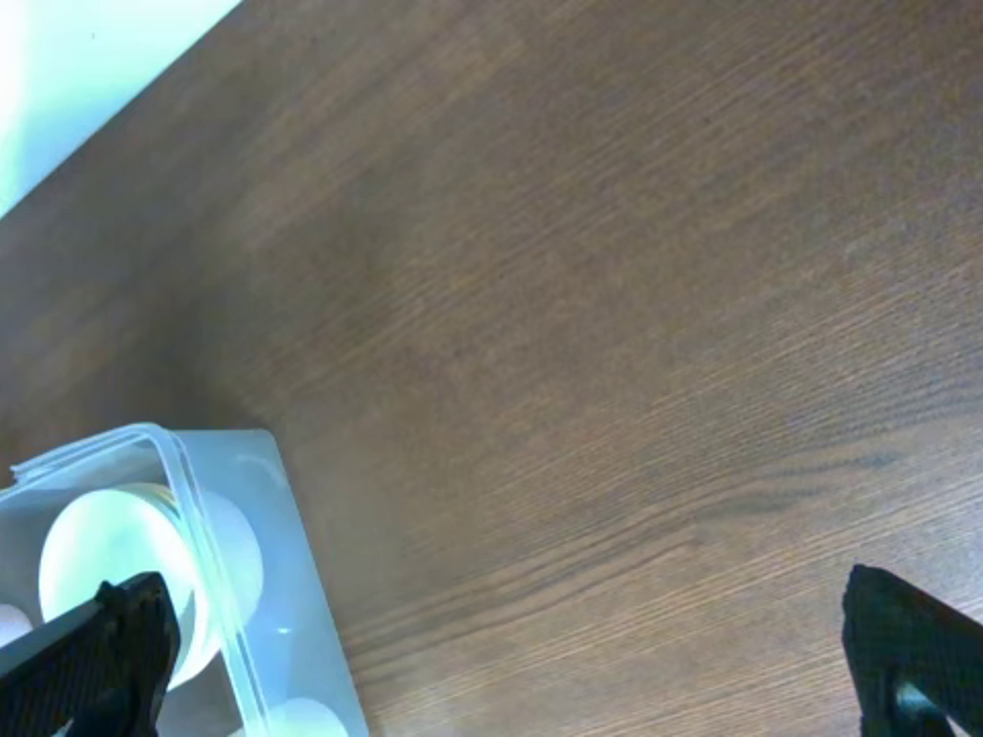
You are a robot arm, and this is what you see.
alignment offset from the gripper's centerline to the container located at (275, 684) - Left 0.111 metres / down 0.213 metres
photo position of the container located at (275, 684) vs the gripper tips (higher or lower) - Lower
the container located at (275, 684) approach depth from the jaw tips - 0.163 metres
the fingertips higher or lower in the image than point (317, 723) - Higher
